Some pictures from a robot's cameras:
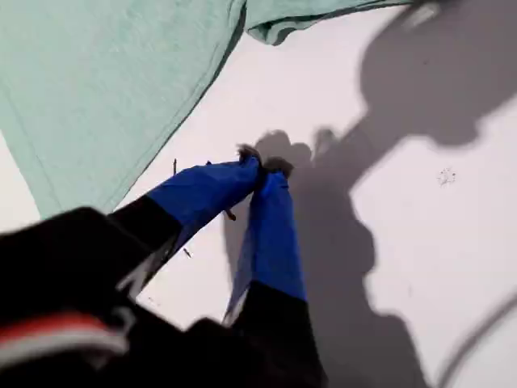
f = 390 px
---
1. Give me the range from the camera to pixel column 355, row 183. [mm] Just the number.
162
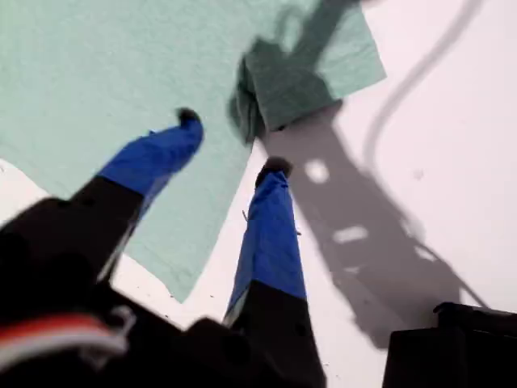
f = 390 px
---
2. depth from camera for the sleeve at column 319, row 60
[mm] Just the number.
230
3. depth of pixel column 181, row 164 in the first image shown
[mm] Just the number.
209
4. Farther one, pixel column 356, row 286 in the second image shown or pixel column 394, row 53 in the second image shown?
pixel column 356, row 286 in the second image shown
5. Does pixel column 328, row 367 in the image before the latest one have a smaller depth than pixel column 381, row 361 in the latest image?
yes
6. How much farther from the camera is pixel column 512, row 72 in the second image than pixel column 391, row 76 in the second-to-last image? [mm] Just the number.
51
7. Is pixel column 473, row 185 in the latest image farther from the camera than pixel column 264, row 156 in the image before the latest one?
yes
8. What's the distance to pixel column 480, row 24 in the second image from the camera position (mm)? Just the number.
199
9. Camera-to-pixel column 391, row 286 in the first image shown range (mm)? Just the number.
160
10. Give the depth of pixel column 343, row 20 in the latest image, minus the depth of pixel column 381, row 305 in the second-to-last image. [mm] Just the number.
55
